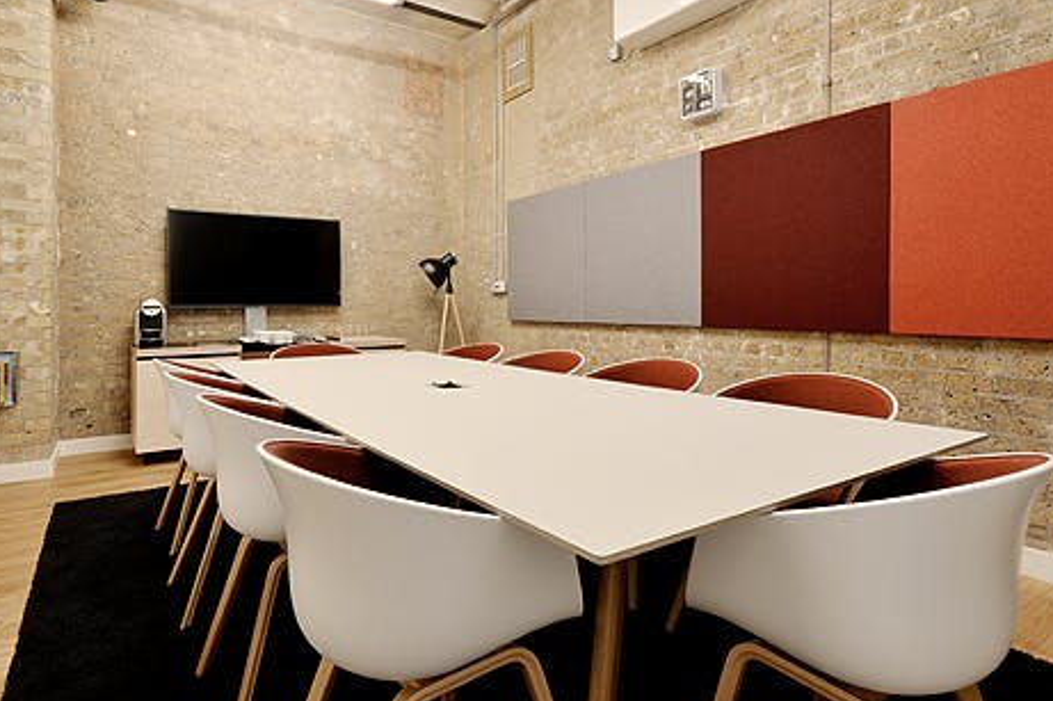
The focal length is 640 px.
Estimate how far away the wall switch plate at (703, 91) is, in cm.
391.8
